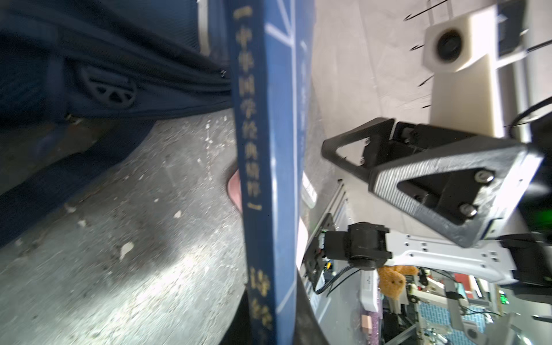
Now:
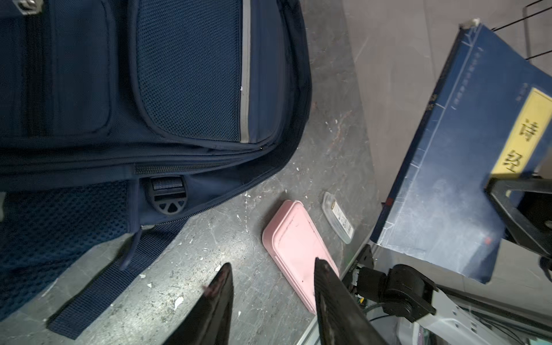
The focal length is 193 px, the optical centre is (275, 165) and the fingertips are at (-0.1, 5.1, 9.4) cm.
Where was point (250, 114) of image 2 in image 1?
[210, 28]
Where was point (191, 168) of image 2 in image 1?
[141, 66]
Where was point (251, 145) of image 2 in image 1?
[213, 60]
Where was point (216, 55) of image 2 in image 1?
out of view
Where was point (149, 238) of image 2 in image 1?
[82, 159]
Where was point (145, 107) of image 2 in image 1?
out of view
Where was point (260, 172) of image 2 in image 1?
[223, 100]
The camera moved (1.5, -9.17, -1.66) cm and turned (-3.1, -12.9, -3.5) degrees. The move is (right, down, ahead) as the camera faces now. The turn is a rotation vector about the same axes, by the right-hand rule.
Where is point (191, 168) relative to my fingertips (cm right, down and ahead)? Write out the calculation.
Match in image 1: (141, 66)
Lens distortion: small
With the camera's turn undone = (141, 66) rotated by (3.1, 12.9, 3.5) degrees = (201, 59)
Shift in y = 59 - 168 = -109 px
Pixels from centre = 59 - 165 = -106 px
Depth = (focal length × move down - pixels from centre × move ahead) / shift = (193 × (-9.17) - (-106) × (-1.66)) / (-109) = (-1769.81 - 175.96) / (-109) = -1945.77 / (-109) = 17.9 cm
Right of the camera = (x - centre x) × depth / focal length = (191 - 275) × 17.9 / 193 = -7.8 cm
Down from the camera = (y - centre y) × depth / focal length = (168 - 165) × 17.9 / 193 = 0.3 cm
From the fingertips = (right, down, depth) - fingertips = (-7.8, 0.3, 17.9) - (-0.1, 5.1, 9.4) = (-7.7, -4.8, 8.5) cm
Is that point where the fingertips would close? no
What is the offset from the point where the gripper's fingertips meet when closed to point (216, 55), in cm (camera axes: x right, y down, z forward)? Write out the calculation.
Match in image 1: out of view, so can't triangulate
Depth ≈ 21.0 cm
Right of the camera ≈ -6.4 cm
Down from the camera ≈ -11.2 cm
From the fingertips = (right, down, depth) - fingertips = (-6.4, -11.2, 21.0) - (-0.1, 5.1, 9.4) = (-6.3, -16.3, 11.6) cm
Is that point where the fingertips would close? no
